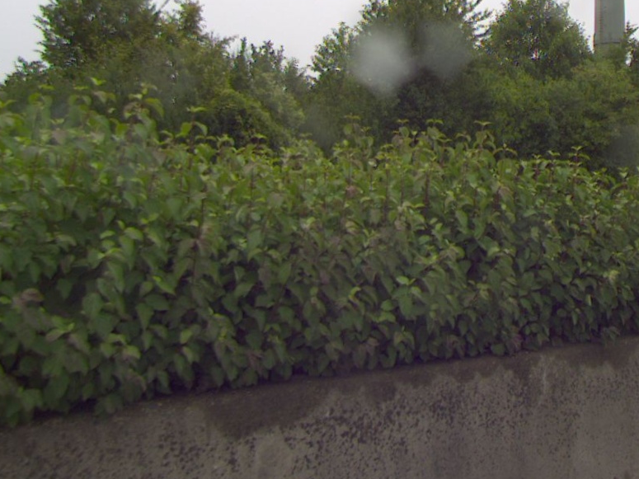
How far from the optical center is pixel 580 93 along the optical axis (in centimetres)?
2969

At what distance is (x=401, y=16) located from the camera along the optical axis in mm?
27350

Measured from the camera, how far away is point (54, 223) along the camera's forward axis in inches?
85.8

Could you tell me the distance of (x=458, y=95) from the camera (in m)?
29.4

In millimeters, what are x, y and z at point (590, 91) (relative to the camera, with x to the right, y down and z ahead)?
(10600, -5505, 30459)

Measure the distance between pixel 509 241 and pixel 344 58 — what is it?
3129 cm

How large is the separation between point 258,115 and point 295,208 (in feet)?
71.2

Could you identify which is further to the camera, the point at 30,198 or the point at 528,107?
the point at 528,107

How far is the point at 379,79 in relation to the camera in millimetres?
27662

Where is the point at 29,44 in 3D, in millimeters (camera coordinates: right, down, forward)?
(-11022, -7241, 31849)

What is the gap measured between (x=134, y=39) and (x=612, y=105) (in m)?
17.5

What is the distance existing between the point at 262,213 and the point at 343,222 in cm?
31

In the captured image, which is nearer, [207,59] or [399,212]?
[399,212]

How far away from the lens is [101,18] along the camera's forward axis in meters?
31.7

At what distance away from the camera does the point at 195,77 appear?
24.3 meters

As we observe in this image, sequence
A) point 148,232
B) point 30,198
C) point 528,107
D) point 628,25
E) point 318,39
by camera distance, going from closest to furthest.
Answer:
point 30,198 → point 148,232 → point 528,107 → point 318,39 → point 628,25

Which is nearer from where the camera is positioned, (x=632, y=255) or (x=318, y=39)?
(x=632, y=255)

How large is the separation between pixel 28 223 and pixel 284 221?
2.20 feet

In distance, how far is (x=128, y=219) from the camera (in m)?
2.24

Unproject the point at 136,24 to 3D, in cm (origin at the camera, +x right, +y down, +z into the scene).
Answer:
(-659, -752, 2966)

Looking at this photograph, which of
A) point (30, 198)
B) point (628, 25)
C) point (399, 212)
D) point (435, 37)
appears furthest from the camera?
point (628, 25)

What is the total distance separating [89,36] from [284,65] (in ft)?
23.4

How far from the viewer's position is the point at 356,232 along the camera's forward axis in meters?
2.61
